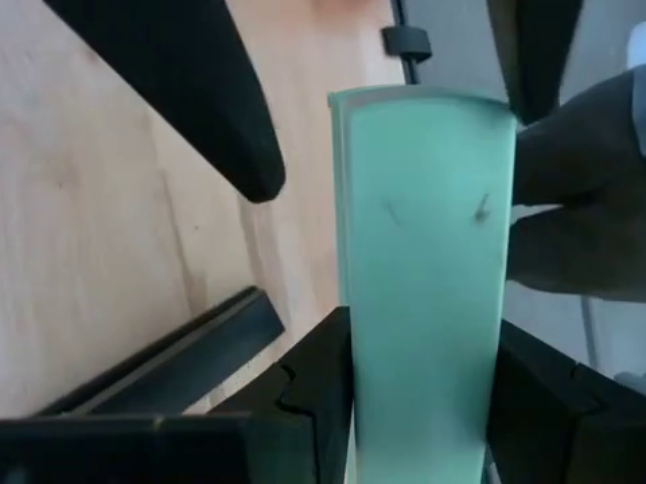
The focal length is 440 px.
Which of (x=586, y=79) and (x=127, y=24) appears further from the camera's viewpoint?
(x=586, y=79)

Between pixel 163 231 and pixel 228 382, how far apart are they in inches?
4.43

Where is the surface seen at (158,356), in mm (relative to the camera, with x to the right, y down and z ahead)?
(-93, 65, 257)

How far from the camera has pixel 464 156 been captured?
68 millimetres

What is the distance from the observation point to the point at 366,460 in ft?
0.29

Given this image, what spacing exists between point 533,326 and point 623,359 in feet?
2.37

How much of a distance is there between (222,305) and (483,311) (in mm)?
259

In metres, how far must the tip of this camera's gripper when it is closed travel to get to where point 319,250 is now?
0.25

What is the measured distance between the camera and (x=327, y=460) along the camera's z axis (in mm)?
72

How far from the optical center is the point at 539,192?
78.3 centimetres

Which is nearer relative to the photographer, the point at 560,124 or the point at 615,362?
the point at 560,124

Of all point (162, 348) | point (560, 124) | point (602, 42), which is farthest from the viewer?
point (602, 42)

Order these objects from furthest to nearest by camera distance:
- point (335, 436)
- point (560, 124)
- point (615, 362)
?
point (615, 362), point (560, 124), point (335, 436)

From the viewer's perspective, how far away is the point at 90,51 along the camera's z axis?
11.37 inches

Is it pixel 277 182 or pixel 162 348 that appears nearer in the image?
pixel 277 182

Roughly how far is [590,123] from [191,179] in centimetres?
64.9

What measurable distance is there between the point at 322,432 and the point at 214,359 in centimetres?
20.9

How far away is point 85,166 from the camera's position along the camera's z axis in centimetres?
28.2

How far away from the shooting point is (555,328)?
1.80m

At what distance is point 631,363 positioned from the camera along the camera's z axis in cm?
204.2

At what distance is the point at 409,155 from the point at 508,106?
0.02 meters

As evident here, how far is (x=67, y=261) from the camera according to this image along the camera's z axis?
274 mm

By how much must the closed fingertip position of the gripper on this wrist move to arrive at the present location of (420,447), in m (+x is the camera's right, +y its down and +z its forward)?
(-0.002, 0.022, -0.020)

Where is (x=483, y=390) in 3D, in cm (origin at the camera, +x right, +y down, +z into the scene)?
(3.2, 2.9, 8.3)

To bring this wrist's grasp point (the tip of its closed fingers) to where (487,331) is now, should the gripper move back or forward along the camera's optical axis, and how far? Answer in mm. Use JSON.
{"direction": "back", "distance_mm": 30}

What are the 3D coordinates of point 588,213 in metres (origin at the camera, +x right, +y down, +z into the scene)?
(0.452, -0.050, 0.696)

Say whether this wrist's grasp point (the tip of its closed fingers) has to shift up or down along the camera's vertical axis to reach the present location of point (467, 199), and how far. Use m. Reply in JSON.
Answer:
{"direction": "up", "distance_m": 0.027}
